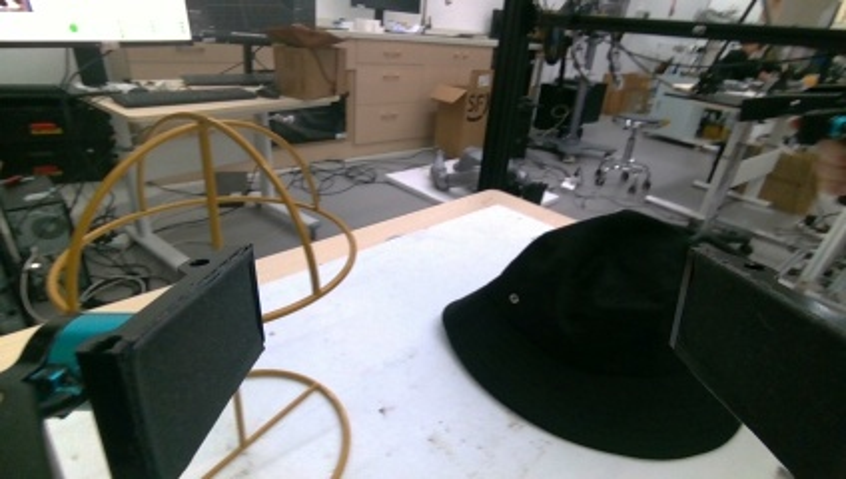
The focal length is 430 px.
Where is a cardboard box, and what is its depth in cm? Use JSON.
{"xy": [310, 66], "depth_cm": 157.5}
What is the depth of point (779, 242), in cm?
234.2
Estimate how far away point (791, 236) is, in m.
2.498
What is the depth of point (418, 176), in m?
2.779
